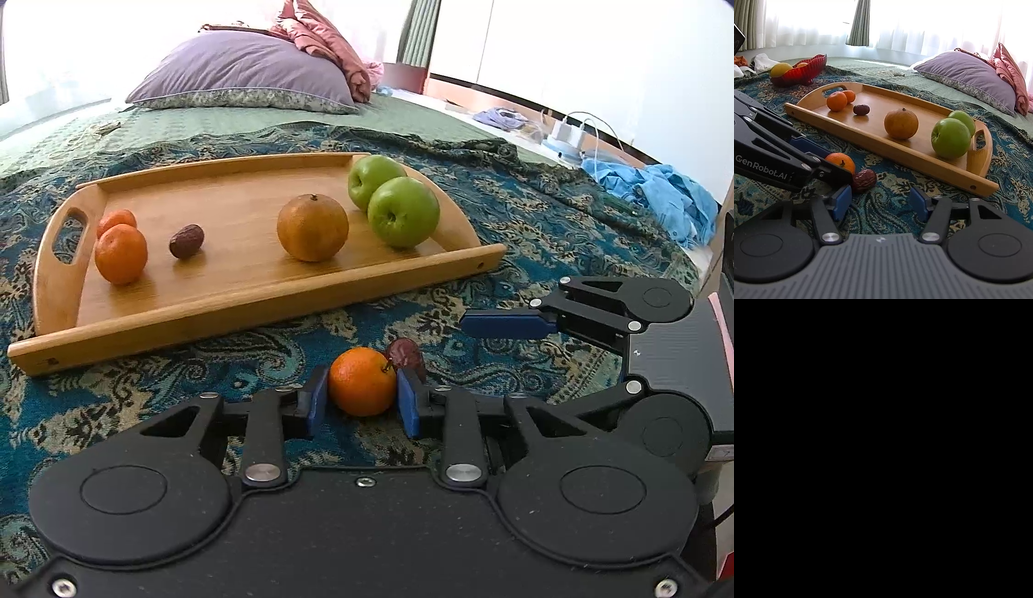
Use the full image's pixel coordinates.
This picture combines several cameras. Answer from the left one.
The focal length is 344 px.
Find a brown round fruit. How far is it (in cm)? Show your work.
Position in the image: (312, 234)
Opposite edges: (276, 228), (349, 228)
Size in the image = 349 - 276 = 73 px
Real size: about 5.1 cm
Distance = focal length * real size / size in the image = 344 * 5.1 / 73 = 24.0 cm
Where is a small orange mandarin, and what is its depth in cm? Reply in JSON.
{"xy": [362, 388], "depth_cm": 14.0}
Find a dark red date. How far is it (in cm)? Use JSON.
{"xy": [406, 355], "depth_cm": 17.1}
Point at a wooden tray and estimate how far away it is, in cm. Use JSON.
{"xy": [257, 294], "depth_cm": 18.3}
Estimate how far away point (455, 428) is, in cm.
7.9
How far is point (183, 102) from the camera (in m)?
0.74
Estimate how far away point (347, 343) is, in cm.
20.1
